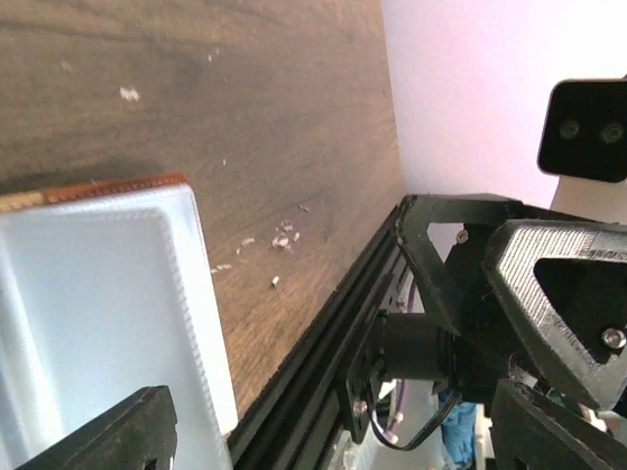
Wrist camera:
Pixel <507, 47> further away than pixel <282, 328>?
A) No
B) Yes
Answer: B) Yes
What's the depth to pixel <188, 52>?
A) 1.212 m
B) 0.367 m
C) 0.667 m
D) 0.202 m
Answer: D) 0.202 m
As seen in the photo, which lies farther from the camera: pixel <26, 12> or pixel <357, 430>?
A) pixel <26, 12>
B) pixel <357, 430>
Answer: B) pixel <357, 430>
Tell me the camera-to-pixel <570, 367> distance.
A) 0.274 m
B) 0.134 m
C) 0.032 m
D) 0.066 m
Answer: B) 0.134 m
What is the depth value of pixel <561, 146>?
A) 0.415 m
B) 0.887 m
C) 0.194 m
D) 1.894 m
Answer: C) 0.194 m
